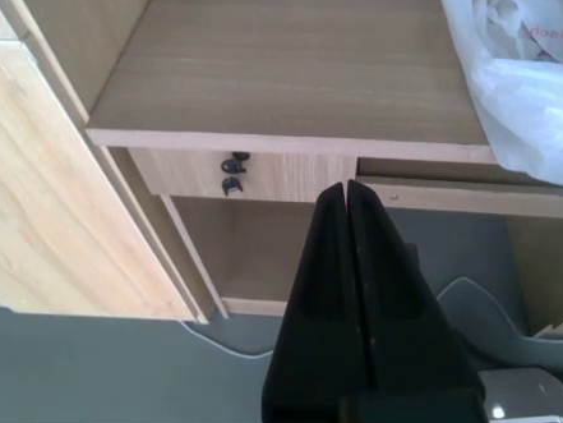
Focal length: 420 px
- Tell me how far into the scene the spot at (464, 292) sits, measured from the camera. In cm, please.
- 105.4 cm
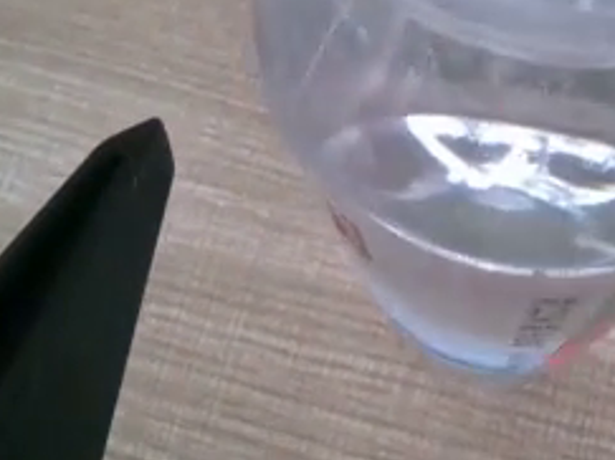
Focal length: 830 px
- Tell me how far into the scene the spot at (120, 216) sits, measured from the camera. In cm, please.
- 11.0 cm
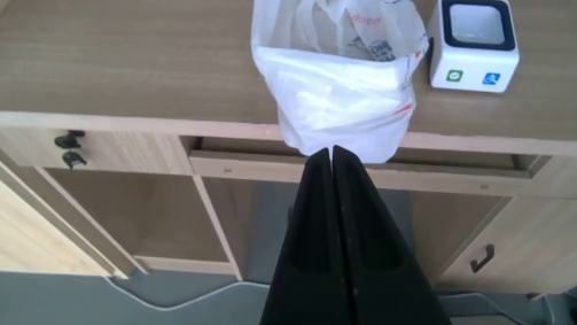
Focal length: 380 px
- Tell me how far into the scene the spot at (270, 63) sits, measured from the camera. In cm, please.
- 38.2 cm
